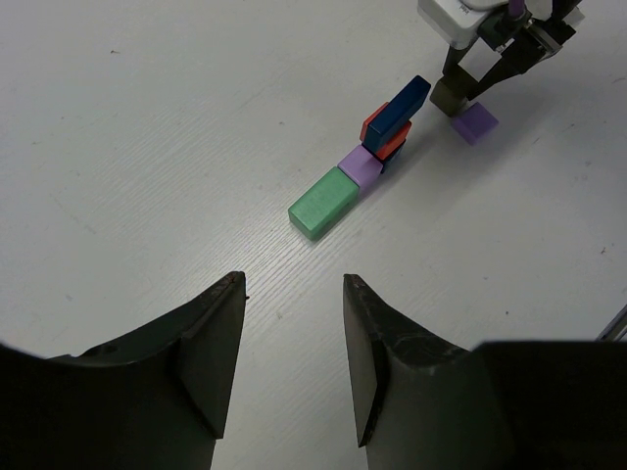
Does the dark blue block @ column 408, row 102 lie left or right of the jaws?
Right

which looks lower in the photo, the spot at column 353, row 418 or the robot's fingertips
The spot at column 353, row 418

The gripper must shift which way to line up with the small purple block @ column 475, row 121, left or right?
Right

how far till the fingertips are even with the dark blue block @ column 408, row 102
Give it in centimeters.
18.2 centimeters

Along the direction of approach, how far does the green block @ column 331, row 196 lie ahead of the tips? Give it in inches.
6.2 inches

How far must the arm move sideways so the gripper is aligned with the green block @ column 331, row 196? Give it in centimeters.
Right 2.6 centimeters

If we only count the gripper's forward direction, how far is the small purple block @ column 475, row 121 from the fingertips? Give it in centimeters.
23.7 centimeters

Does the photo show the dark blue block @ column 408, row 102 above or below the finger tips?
Above

